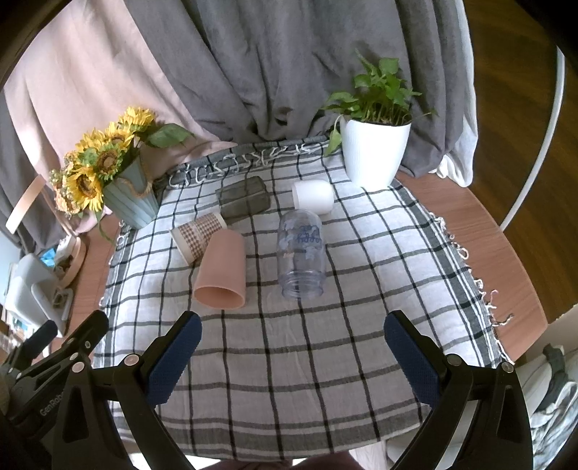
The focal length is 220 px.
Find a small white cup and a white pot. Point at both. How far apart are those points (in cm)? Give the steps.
Small white cup: pixel (311, 195), depth ≈ 36.0 cm
White pot: pixel (374, 149), depth ≈ 35.0 cm
Difference in the image plane ≈ 14.4 cm
Depth difference = 36.0 − 35.0 = 1.0 cm
Total distance = √(difference in the image plane² + depth difference²) = √(14.4² + 1.0²) = 14.4 cm
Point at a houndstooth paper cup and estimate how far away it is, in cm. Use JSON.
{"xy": [191, 237], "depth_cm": 33.7}
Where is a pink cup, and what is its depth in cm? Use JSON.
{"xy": [219, 284], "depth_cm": 26.9}
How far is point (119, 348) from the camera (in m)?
0.28
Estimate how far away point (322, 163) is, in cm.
50.7
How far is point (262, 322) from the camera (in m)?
0.30
